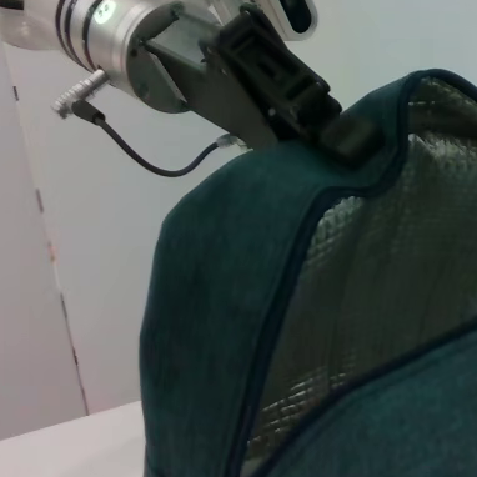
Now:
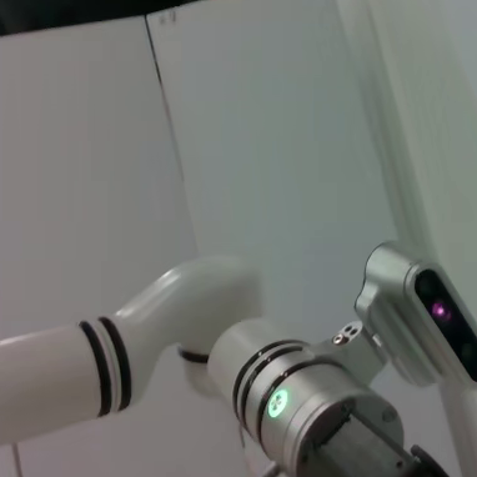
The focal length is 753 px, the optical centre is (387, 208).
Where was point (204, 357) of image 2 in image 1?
[18, 3]
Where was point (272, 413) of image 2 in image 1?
[99, 20]
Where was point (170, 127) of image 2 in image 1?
out of view
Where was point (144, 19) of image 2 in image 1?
out of view
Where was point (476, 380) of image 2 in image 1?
[296, 30]
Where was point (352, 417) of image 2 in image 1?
[181, 17]
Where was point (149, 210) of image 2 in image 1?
out of view
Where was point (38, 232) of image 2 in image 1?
out of view
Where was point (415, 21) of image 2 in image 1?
out of view
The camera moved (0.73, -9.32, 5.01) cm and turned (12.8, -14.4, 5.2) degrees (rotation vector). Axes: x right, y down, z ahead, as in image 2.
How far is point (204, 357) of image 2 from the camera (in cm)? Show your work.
In image 1: (18, 3)
Lens distortion: small
Without the rotation = (18, 3) rotated by (-12.8, 14.4, -5.2) degrees = (231, 208)
Disparity in y = 208 − 357 = -149 px
Pixels from centre = 208 − 208 = 0 px
Depth = (focal length × move down − pixels from centre × move ahead) / disparity = (753 × (-9.32) − 0 × 5.01) / (-149) = (-7017.96 − 0) / (-149) = -7017.96 / (-149) = 47.1 cm
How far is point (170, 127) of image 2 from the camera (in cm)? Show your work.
In image 1: out of view, so can't triangulate
Depth ≈ 135.2 cm
